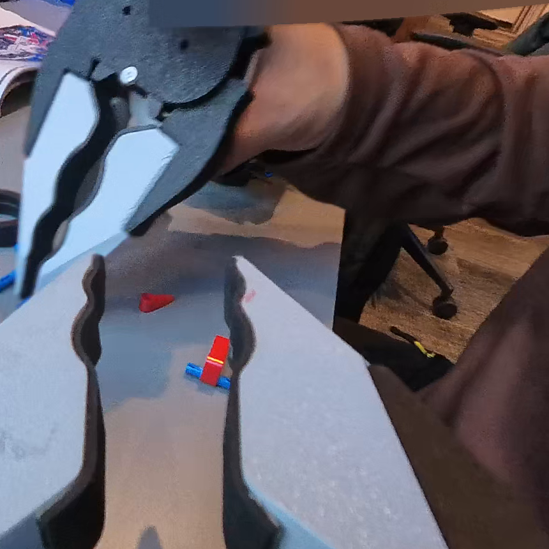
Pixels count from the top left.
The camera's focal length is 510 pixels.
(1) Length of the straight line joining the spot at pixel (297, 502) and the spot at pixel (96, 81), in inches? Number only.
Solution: 7.7
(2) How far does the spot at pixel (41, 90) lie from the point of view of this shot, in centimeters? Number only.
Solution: 21.4
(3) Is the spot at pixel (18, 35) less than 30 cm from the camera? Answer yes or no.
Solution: No
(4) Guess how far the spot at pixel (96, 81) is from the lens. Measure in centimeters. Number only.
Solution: 21.0
